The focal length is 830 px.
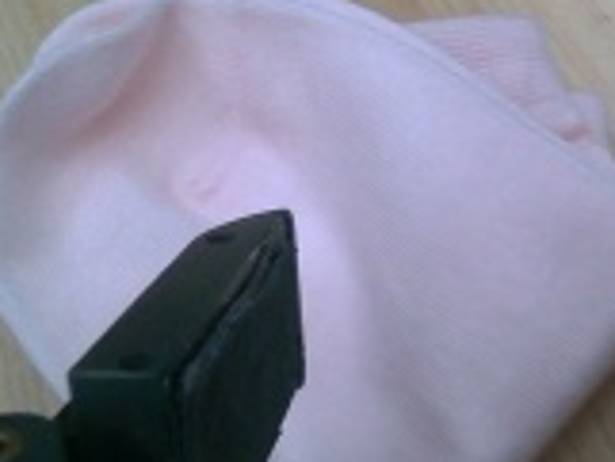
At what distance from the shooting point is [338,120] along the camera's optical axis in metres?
0.138

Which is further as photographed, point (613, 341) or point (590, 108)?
point (590, 108)

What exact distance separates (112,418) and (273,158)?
0.084m

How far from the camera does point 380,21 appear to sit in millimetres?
138

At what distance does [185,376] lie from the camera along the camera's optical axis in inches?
2.69

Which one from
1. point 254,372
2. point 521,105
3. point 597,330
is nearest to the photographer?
point 254,372

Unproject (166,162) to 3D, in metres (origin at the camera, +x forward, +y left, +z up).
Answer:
(0.151, 0.023, 0.012)

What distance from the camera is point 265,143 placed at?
148mm

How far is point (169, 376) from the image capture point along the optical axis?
67 mm

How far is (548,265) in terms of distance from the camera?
0.117 m

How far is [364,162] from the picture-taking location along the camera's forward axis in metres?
0.134

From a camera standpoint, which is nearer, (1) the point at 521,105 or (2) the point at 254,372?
(2) the point at 254,372

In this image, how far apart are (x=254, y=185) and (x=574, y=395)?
0.213 feet

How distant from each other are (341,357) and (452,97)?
4.3cm

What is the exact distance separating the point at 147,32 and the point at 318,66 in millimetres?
30

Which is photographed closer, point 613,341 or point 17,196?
point 613,341

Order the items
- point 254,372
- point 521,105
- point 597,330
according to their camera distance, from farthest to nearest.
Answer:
1. point 521,105
2. point 597,330
3. point 254,372

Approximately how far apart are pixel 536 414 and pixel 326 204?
0.048 meters

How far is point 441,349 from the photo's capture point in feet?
0.393

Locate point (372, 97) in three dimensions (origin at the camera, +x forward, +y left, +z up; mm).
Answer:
(134, -11, 21)

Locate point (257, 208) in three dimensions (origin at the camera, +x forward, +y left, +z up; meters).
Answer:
(0.145, 0.007, 0.004)

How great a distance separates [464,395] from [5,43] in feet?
0.438

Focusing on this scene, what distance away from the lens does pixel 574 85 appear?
157 mm
